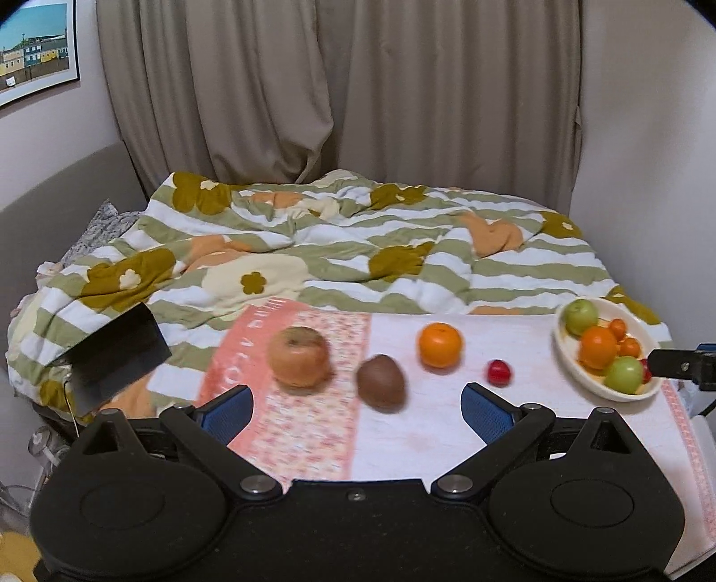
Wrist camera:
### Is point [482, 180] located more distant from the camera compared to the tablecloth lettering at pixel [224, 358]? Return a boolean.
true

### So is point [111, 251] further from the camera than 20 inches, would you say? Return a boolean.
true

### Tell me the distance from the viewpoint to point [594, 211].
107.0 centimeters

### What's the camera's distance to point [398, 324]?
46.4 centimeters

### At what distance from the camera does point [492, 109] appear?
116.2 centimeters

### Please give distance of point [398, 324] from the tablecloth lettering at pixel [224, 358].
24.0 centimeters

